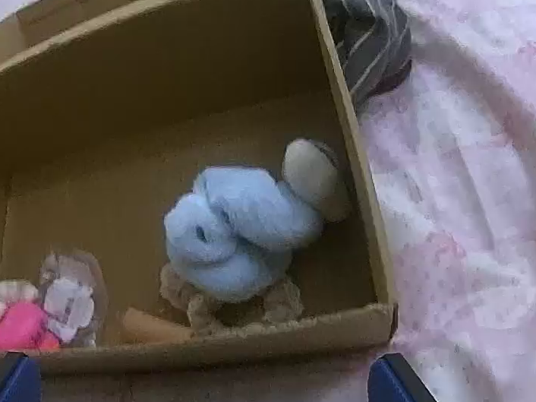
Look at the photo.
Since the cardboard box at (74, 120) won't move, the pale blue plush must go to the left in the image to meet it.
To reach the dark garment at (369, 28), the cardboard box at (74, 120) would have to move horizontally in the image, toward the right.
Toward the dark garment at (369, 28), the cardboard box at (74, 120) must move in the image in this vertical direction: up.
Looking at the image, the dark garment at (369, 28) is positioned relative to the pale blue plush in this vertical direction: up.
